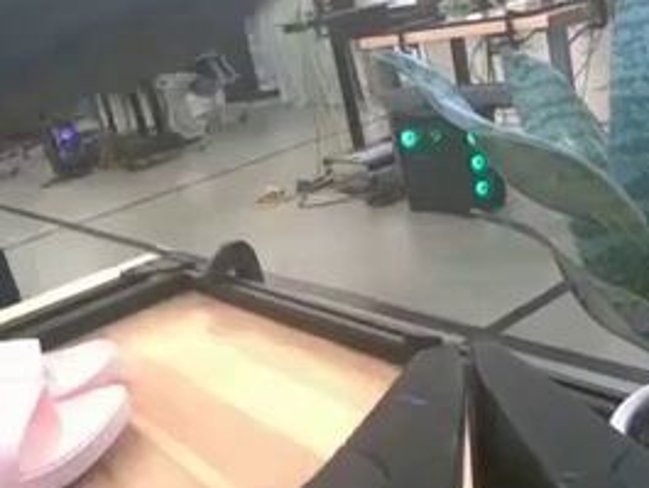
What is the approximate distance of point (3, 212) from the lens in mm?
5046

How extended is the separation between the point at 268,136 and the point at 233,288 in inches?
170.42

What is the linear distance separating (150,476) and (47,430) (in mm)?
83

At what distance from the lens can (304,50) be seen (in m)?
4.76

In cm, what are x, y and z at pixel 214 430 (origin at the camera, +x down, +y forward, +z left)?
(12.3, 53.0, 7.2)

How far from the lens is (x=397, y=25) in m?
3.89

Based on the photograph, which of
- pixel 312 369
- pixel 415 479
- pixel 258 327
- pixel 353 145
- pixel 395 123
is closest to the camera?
pixel 415 479

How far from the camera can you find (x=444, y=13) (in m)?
3.81

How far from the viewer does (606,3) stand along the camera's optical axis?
3.44 meters

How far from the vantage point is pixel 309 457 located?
0.47 m

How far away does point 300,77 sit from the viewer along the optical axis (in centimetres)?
485.3

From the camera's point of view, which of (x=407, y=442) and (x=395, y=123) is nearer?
(x=407, y=442)

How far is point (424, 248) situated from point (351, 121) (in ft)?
4.46

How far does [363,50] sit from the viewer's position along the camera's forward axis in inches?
152.08

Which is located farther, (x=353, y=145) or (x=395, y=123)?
(x=353, y=145)

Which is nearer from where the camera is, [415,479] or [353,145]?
[415,479]

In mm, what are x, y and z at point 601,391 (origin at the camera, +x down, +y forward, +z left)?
(81, 428, -154)

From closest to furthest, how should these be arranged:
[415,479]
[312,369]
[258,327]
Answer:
[415,479]
[312,369]
[258,327]

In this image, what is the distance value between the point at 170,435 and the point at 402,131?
3.48m

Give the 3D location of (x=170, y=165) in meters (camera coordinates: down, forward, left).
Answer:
(-0.498, 5.187, 0.974)

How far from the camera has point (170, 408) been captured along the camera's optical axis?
1.897 ft

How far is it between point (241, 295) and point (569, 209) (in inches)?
20.71

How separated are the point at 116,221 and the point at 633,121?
4489 mm
